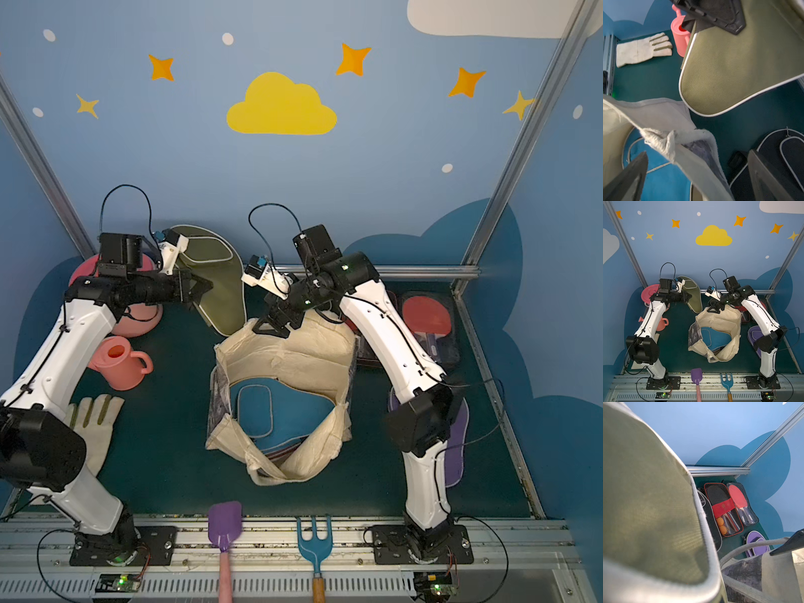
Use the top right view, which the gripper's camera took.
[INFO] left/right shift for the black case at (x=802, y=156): 301 mm to the right.
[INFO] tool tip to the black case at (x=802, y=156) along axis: 150 mm.
